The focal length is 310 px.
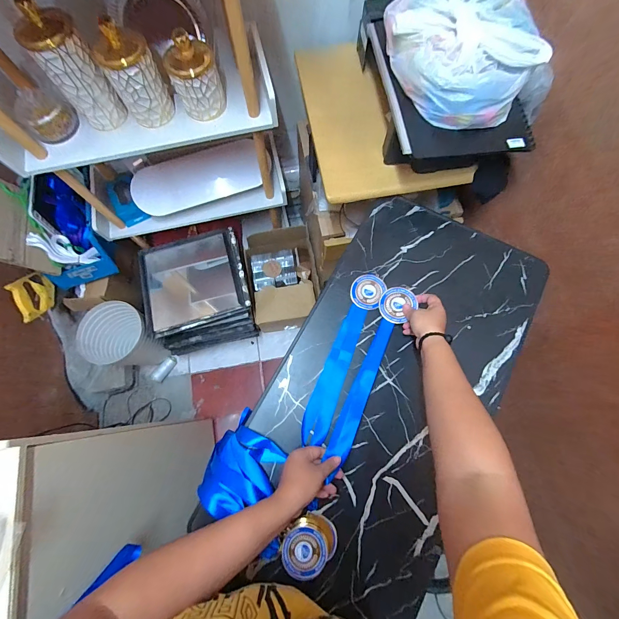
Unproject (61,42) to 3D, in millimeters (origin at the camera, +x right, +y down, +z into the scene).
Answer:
(-483, -521, 599)

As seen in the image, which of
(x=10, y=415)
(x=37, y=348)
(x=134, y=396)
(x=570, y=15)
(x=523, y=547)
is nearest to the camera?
(x=523, y=547)

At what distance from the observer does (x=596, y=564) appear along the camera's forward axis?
68.5cm

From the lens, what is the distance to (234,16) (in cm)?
56.0

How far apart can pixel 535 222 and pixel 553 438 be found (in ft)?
1.72

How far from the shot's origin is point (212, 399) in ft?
4.31

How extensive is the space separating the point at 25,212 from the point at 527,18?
4.476 feet

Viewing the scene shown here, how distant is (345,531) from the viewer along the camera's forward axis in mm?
529

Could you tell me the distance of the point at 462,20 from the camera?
1.632ft

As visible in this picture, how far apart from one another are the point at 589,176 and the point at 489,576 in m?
0.63

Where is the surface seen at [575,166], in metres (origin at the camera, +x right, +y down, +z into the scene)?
(0.476, -0.256, 0.551)

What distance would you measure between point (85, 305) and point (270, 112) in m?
0.94

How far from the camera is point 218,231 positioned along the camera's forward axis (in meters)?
1.26

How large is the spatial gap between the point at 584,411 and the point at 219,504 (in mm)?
780

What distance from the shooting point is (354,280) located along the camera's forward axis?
646mm

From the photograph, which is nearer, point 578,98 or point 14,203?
point 578,98

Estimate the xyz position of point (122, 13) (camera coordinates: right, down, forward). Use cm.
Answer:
(-41.9, -66.5, 68.9)

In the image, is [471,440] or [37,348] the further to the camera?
[37,348]

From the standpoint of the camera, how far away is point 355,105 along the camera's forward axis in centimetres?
74.5

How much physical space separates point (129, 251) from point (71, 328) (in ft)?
1.38

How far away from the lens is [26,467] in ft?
1.57

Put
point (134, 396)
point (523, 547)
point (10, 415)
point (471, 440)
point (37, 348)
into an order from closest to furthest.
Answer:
point (523, 547) < point (471, 440) < point (10, 415) < point (37, 348) < point (134, 396)
